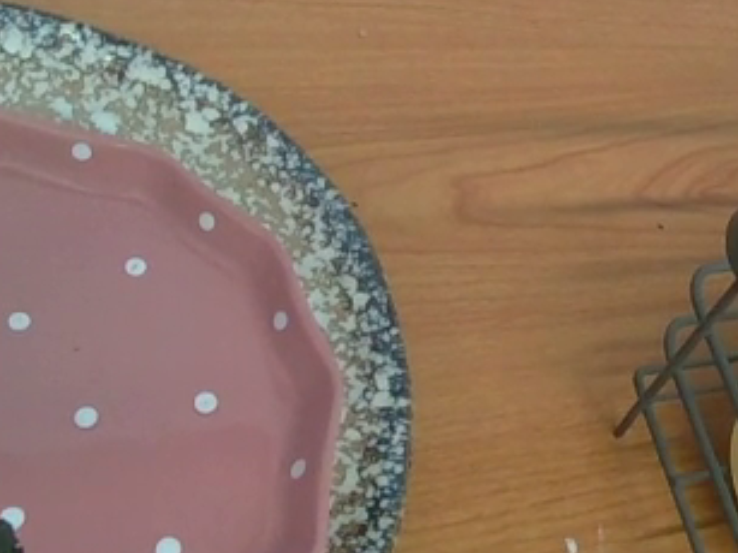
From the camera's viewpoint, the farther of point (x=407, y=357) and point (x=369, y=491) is point (x=407, y=357).
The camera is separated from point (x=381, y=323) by 31.8 centimeters.
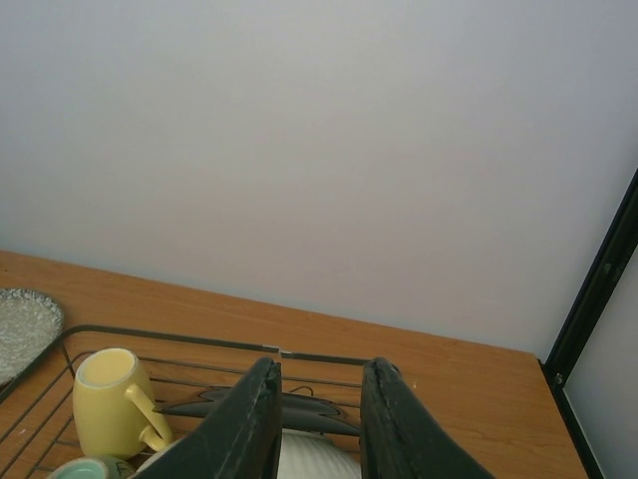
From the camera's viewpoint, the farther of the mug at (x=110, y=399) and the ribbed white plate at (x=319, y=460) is the mug.
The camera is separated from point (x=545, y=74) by 50.0 centimeters.
